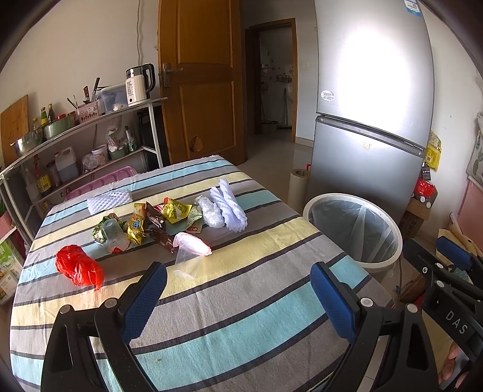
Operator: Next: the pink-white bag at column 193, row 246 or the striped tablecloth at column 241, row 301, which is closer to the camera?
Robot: The striped tablecloth, I think.
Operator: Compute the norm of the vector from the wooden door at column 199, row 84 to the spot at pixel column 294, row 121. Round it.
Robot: Around 67 inches.
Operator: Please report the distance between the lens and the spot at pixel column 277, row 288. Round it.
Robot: Looks like 8 inches.
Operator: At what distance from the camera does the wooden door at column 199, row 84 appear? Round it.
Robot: Somewhere near 44 inches.
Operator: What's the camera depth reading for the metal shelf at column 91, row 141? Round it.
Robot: It's roughly 38 inches from the lens.
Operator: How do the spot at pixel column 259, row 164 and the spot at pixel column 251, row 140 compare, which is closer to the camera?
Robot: The spot at pixel column 259, row 164.
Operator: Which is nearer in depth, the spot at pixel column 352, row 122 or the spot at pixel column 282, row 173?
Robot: The closer one is the spot at pixel column 352, row 122.
